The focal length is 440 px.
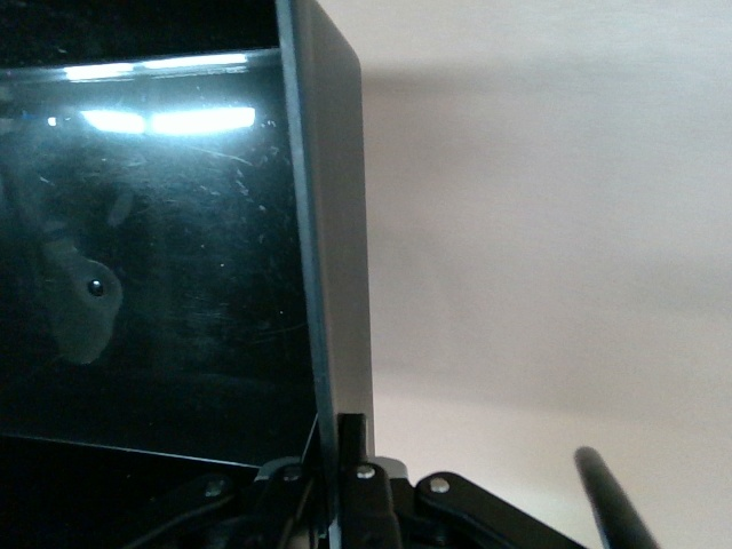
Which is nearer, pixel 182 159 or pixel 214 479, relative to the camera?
pixel 214 479

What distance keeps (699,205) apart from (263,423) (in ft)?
1.007

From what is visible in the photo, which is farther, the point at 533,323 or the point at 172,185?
the point at 533,323

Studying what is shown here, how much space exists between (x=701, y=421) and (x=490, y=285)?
203 mm

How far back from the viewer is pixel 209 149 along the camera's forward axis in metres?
0.202

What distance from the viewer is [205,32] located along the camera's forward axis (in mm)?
172

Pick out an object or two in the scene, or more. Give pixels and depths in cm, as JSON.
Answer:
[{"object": "box", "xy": [331, 230], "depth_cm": 11.8}]

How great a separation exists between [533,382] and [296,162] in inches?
13.10

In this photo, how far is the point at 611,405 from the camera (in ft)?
1.179

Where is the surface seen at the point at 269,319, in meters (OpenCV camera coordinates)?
(-0.052, 0.023, 0.232)

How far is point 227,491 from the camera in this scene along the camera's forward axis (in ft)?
0.357

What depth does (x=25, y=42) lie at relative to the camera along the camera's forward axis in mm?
188

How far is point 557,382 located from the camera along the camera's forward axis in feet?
1.204

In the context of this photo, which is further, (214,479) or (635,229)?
(635,229)

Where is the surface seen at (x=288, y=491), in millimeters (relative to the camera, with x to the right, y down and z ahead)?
(-20, 54, 110)

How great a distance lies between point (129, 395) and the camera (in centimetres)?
26.0

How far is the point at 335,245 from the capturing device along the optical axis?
0.124 m

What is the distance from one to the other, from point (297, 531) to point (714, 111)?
1.037ft
